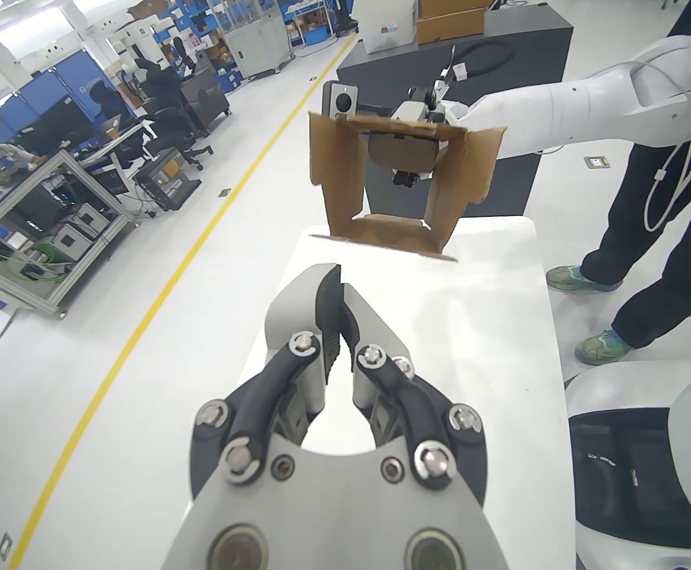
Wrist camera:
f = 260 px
Depth check: is point (91,320) in front of the dark counter at (513,70) from the camera's point of view? (yes/no) No
Depth check: is point (160,154) in front of point (109,302) from the camera's point of view? (yes/no) No
Depth check: is point (254,188) in front of point (595,487) from the camera's point of view? (yes/no) No
